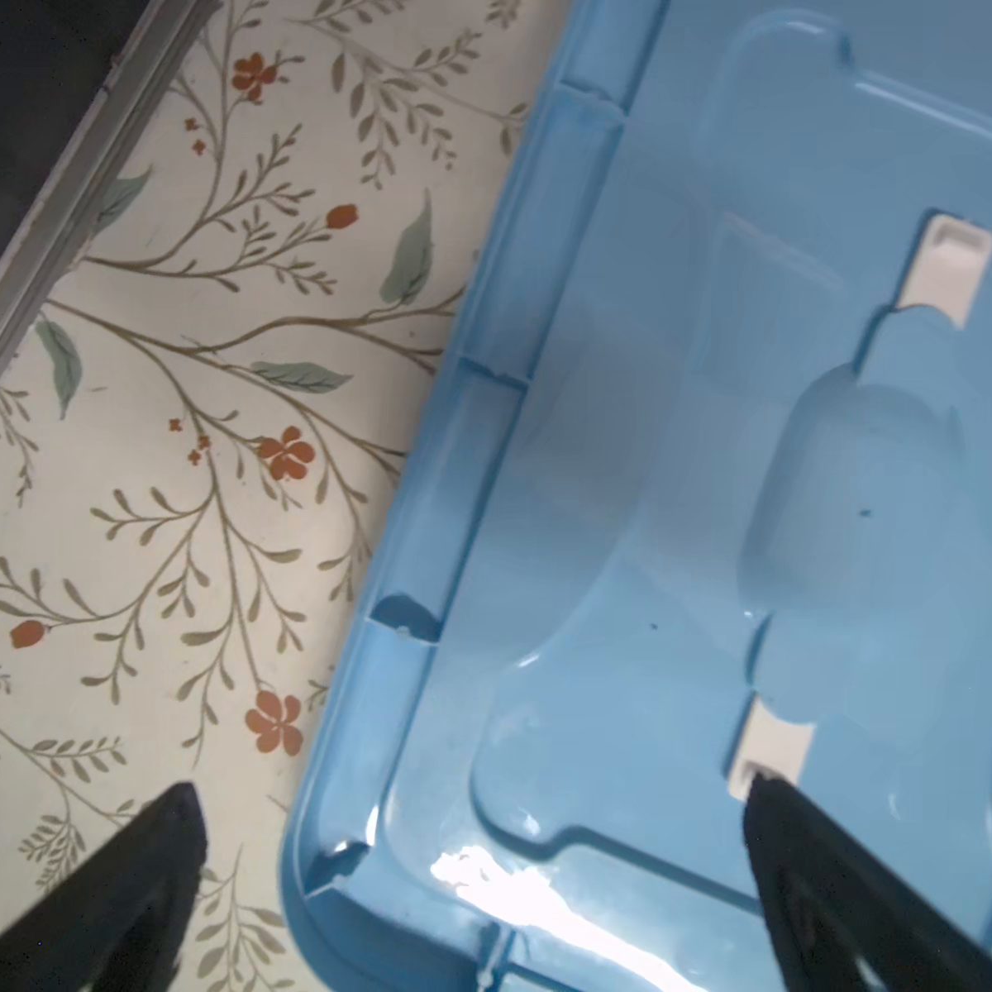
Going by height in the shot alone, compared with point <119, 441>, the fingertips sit lower.
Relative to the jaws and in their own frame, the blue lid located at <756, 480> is 83 millimeters to the right, 20 millimeters up and 82 millimeters forward.
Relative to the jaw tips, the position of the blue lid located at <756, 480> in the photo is higher.
